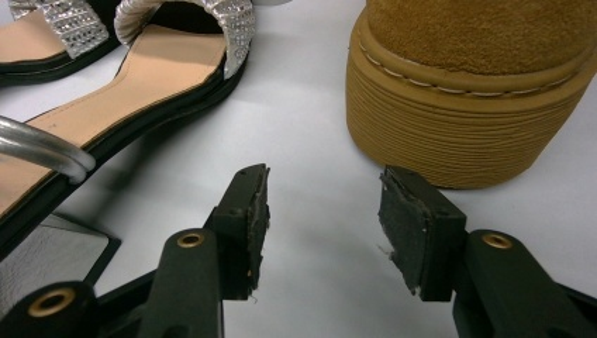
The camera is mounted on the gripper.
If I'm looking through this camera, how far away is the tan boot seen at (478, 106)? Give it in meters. 0.093
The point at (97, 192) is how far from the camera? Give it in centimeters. 15.8
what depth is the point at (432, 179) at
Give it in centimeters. 11.9
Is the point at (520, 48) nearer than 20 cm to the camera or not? yes
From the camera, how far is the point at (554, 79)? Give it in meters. 0.089
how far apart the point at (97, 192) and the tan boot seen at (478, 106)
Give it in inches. 6.9
